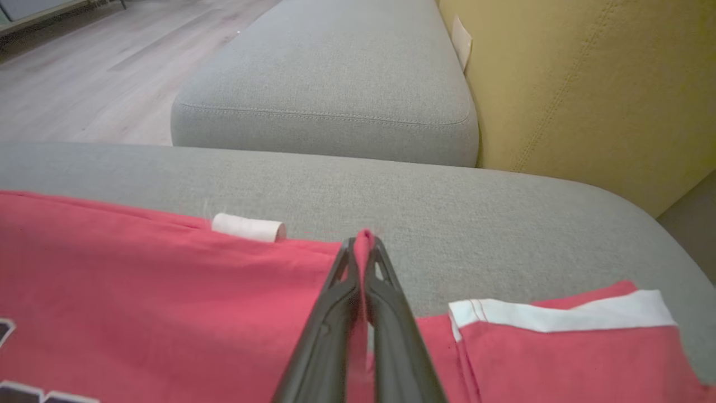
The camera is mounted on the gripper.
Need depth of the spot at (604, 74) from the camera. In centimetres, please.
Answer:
29.7 centimetres
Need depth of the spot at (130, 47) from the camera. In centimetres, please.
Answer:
155.4 centimetres
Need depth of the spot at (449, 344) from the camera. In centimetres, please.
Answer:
14.9 centimetres
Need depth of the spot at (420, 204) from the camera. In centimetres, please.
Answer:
26.2 centimetres
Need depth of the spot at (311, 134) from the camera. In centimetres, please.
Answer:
45.3 centimetres
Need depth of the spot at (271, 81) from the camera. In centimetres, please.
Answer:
46.9 centimetres
